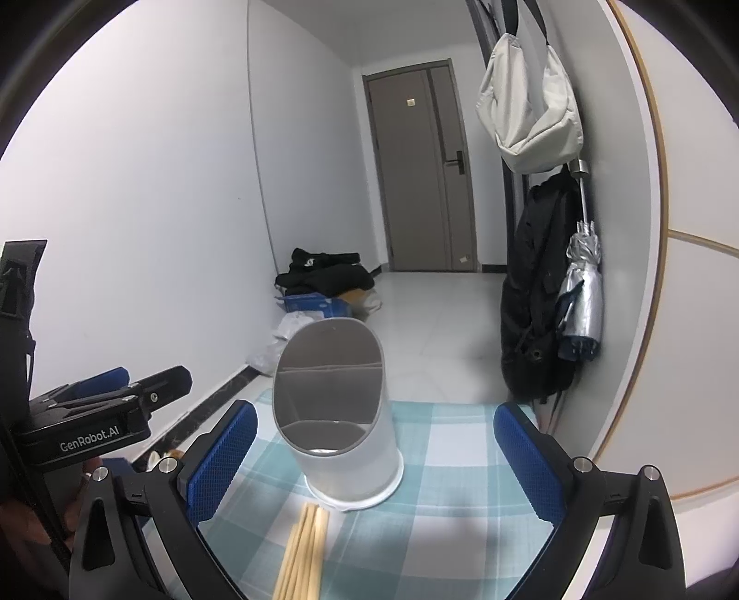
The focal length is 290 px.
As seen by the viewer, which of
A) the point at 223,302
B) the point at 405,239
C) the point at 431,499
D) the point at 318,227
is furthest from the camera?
the point at 405,239

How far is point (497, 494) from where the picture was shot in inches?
9.63

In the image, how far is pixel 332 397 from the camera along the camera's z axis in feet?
0.887

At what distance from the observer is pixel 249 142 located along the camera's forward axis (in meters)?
1.128

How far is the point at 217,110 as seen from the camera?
89.2 centimetres

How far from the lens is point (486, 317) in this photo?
1593mm

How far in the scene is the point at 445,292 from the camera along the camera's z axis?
6.766 feet

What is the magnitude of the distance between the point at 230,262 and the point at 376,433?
1.197 meters

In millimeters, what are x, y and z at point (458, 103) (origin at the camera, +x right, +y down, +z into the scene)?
(681, -1835, 1822)

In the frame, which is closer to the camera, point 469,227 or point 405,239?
point 469,227

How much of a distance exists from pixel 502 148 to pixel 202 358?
1240mm

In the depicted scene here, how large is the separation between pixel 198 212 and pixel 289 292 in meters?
0.617

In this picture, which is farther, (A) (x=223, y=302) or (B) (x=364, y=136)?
(B) (x=364, y=136)

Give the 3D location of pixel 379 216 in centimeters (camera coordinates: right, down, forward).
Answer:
(1.2, -97.3, 254.8)

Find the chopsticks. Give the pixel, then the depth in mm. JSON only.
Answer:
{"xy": [302, 549], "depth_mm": 208}

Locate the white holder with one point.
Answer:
(339, 416)

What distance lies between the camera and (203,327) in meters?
1.038

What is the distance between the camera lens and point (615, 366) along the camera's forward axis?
0.302 metres

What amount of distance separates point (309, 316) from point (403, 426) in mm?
1136
